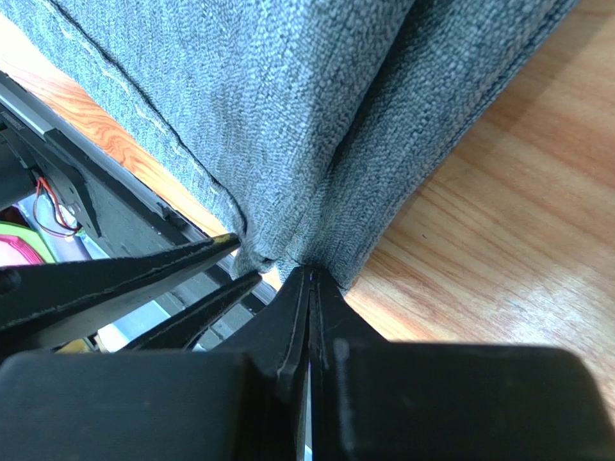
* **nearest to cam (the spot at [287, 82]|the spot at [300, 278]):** The spot at [287, 82].
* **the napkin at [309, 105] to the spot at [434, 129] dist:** 2.9 cm.
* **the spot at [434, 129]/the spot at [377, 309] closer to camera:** The spot at [434, 129].
